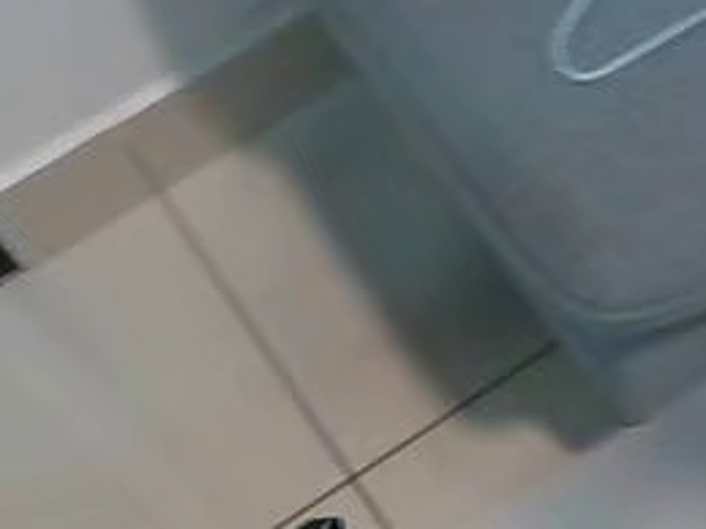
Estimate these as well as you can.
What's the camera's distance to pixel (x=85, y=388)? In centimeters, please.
The camera is 99.6 cm from pixel (x=85, y=388).
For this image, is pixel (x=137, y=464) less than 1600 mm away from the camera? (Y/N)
Y
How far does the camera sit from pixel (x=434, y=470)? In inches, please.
Its depth is about 34.5 in.
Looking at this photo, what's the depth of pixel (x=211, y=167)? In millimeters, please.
Approximately 1113 mm.
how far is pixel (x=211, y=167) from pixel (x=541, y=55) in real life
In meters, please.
Approximately 0.610 m.
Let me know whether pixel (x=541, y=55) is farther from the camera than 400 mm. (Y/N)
Y
